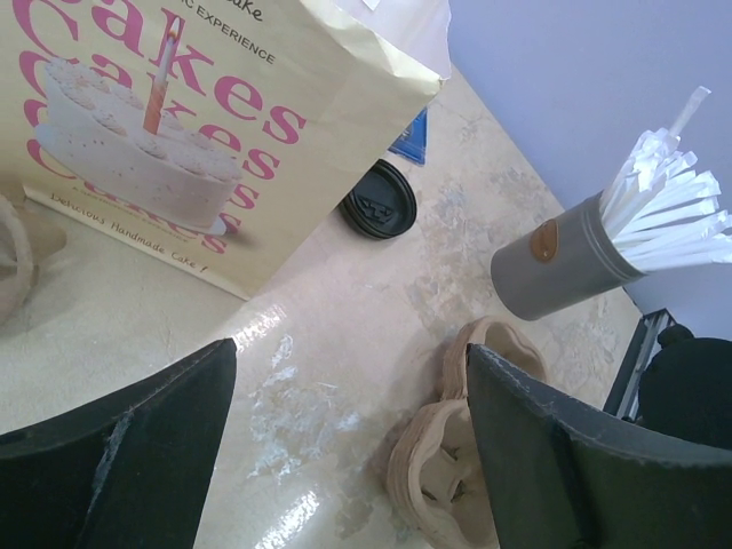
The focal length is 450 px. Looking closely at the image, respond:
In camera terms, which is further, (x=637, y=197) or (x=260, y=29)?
(x=637, y=197)

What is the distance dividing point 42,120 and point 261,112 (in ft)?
0.463

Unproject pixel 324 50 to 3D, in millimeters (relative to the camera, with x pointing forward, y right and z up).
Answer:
(180, -20, 92)

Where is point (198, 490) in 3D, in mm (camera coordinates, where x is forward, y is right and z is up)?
(116, -46, -56)

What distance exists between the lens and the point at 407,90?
189 millimetres

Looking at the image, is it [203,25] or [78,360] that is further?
[78,360]

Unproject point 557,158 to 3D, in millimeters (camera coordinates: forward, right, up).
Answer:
(750, 311, 202)

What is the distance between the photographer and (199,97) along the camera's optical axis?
212 millimetres

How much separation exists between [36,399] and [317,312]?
21.9cm

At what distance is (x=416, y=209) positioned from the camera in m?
0.547

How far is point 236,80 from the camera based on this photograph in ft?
0.656

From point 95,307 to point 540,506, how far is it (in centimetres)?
33.8

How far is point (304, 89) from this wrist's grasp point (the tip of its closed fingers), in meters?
0.120

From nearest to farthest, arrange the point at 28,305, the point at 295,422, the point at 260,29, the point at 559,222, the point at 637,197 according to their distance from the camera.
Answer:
1. the point at 260,29
2. the point at 28,305
3. the point at 295,422
4. the point at 637,197
5. the point at 559,222

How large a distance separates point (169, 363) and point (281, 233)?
0.460 feet

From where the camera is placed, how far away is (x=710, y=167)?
630 millimetres

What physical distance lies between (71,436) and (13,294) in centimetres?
24.3

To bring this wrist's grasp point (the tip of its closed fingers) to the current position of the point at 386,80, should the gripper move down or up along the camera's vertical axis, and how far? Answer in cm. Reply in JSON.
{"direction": "up", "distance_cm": 10.7}

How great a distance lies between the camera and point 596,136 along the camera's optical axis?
0.699 meters

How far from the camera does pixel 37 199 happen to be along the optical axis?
329 millimetres

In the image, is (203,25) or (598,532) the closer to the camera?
(598,532)

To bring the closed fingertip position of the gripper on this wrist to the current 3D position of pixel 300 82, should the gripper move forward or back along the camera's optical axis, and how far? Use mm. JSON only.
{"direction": "forward", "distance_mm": 46}

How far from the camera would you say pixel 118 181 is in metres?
0.282

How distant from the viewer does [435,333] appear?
19.16 inches

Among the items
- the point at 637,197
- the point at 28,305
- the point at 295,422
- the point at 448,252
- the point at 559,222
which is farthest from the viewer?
the point at 448,252

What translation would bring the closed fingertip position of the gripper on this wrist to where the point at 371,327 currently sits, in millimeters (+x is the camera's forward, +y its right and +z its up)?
(298, 6, -25)
